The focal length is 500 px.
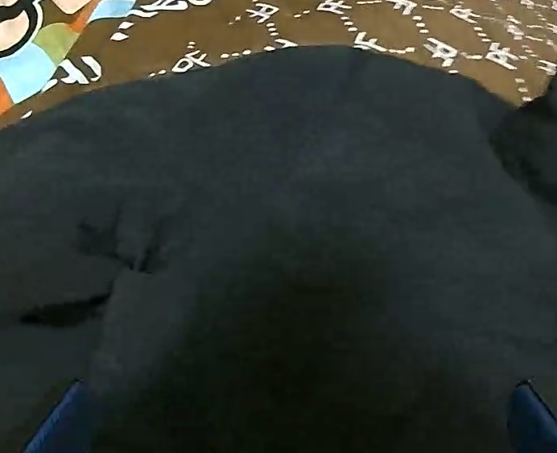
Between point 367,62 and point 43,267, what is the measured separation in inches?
8.94

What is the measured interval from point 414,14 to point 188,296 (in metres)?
0.347

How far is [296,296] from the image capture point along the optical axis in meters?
0.206

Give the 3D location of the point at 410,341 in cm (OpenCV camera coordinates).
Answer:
(5.5, 4.8, 19.9)

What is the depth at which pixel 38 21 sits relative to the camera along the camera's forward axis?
504 millimetres

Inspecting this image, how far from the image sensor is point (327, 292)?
0.687 ft

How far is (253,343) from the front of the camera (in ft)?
0.620

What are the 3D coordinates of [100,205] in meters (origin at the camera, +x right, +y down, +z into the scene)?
(-0.076, -0.009, 0.203)

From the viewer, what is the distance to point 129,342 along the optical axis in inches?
7.14

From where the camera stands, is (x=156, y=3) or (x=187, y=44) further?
(x=156, y=3)

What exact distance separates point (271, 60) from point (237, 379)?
0.685ft

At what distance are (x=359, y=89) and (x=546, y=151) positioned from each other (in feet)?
0.401

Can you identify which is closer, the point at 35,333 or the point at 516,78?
the point at 35,333

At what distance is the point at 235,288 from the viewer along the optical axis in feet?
0.669

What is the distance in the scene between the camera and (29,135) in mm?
252

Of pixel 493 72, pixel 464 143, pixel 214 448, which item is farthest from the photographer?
pixel 493 72

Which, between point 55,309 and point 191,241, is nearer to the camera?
point 55,309

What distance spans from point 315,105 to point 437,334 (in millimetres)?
144

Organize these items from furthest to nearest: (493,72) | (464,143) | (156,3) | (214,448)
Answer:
(156,3)
(493,72)
(464,143)
(214,448)

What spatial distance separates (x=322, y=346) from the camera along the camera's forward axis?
19.2cm

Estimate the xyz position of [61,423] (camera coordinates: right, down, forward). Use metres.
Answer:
(-0.046, 0.041, 0.090)

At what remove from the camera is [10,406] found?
0.502 feet

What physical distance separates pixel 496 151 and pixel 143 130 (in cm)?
20.4
